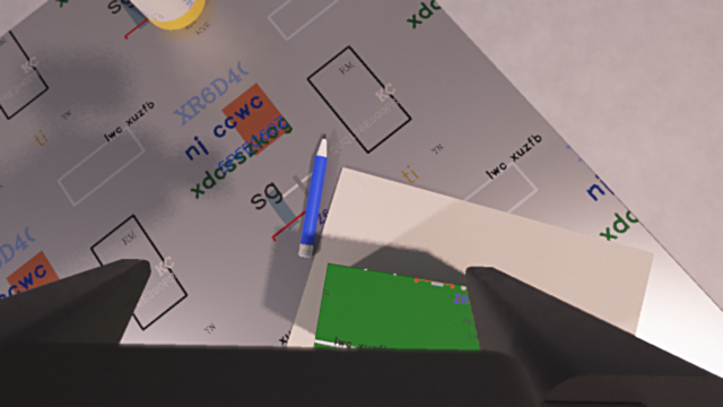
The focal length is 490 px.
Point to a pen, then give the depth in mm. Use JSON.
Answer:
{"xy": [313, 200], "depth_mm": 405}

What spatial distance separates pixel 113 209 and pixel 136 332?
111mm

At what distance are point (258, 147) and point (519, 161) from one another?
0.224m

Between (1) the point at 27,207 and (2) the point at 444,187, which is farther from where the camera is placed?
(1) the point at 27,207

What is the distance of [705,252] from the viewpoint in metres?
1.066

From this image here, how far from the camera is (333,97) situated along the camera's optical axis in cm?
43.0

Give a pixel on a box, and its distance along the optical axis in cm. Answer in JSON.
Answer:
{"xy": [392, 312], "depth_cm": 29.7}

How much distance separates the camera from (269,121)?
432 millimetres

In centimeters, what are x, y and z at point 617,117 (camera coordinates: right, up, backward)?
(59.8, 20.2, -113.4)

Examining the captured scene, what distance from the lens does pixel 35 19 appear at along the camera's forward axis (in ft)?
1.561

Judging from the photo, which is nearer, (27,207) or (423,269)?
(423,269)

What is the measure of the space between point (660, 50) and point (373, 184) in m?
1.072

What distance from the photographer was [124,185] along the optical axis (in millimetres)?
437

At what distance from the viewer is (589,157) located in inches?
44.32

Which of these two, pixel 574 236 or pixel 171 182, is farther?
pixel 171 182

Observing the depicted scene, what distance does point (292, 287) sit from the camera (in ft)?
1.333

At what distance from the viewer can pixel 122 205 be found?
43.5 centimetres

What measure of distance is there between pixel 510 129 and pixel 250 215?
23.3 centimetres

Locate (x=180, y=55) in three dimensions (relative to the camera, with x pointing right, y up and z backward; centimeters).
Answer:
(-16.9, 13.7, -45.2)
